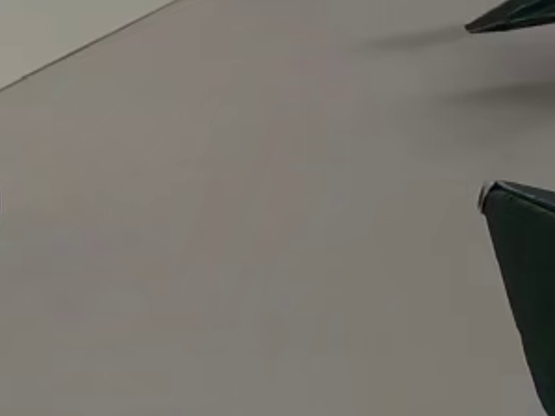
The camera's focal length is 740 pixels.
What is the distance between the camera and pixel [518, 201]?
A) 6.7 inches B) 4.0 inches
B)
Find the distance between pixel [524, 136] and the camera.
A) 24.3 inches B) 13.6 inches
B)
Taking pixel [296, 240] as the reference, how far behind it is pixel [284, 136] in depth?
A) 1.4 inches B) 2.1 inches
B)
